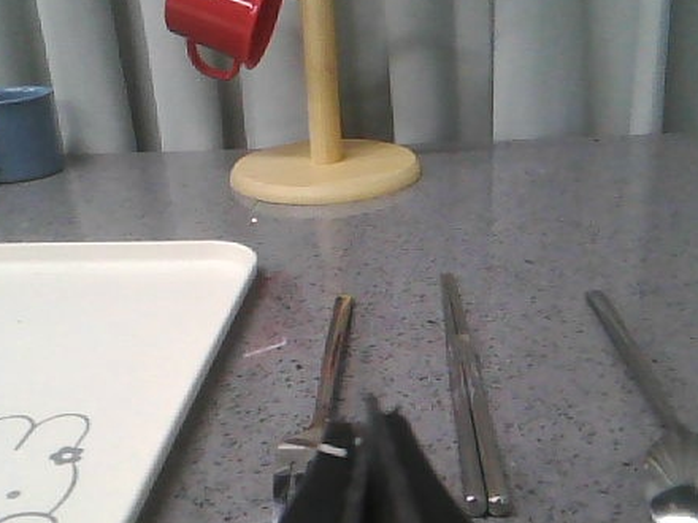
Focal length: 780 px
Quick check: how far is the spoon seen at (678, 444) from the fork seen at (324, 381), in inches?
about 5.3 inches
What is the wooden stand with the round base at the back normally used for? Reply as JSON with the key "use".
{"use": "hanging mugs"}
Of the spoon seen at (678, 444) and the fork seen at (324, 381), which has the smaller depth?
the spoon
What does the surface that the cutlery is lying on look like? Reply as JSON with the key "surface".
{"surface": "grey speckled countertop"}
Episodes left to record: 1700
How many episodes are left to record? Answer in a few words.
1700 episodes
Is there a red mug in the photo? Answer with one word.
Yes
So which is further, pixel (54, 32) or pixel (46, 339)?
pixel (54, 32)
